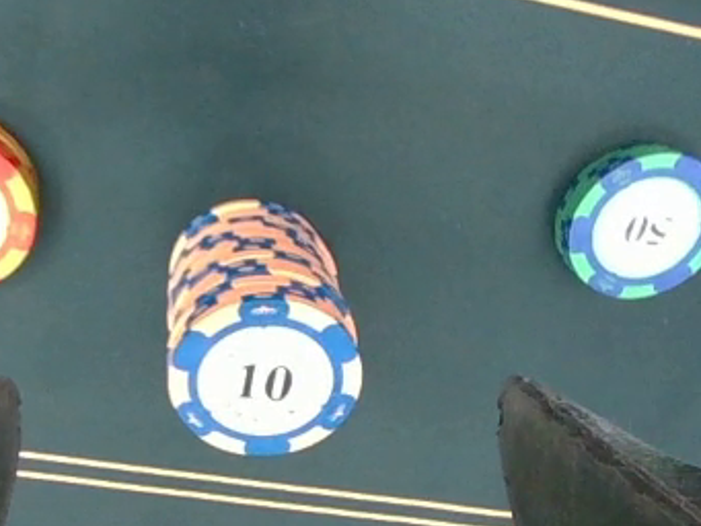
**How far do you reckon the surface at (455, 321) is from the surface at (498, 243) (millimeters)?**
Around 25 mm.

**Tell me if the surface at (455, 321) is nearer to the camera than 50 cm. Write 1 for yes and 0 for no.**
1

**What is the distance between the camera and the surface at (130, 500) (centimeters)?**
Looks like 26.0 cm.

